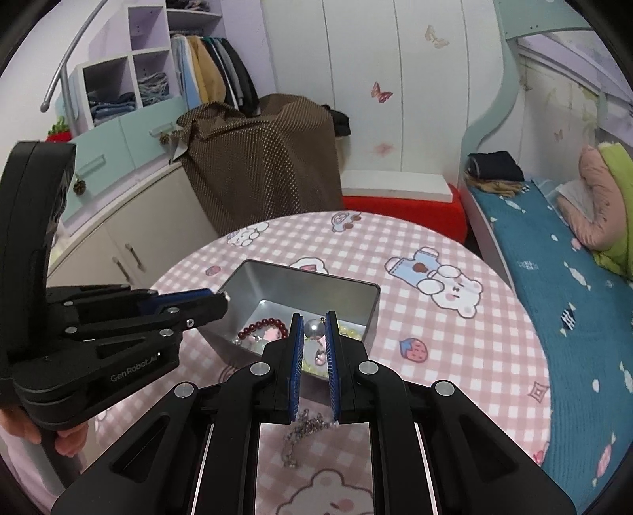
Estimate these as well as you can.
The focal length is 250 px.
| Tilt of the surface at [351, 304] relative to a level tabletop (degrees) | 90 |
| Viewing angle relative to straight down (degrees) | 51 |
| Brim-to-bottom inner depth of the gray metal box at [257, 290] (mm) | 65 |
